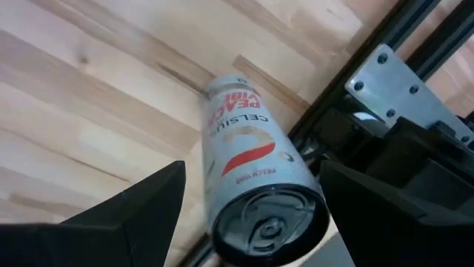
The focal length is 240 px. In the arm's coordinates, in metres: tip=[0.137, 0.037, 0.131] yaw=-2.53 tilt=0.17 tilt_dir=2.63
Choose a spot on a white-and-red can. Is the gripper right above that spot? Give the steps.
White-and-red can: pixel (255, 178)
Spot straight below the gripper: (258, 172)
Gap right in the image ~ -0.004 m
Gap up in the image ~ 0.004 m
Image right, in the arm's axes = (cos(yaw), sin(yaw)) = (cos(-2.53), sin(-2.53)) = (-0.819, -0.574)
Image up, in the arm's axes = (-sin(yaw), cos(yaw)) = (0.574, -0.819)
Move = gap right * image right + gap up * image up = -0.004 * (-0.819, -0.574) + 0.004 * (0.574, -0.819) = (0.006, -0.001) m
New position = tip + move = (0.137, 0.037) + (0.006, -0.001) = (0.143, 0.036) m
Distance to move = sqrt(0.006**2 + (-0.001)**2) = 0.006 m
Lined up (within 0.02 m)? 0.006 < 0.02, so yes
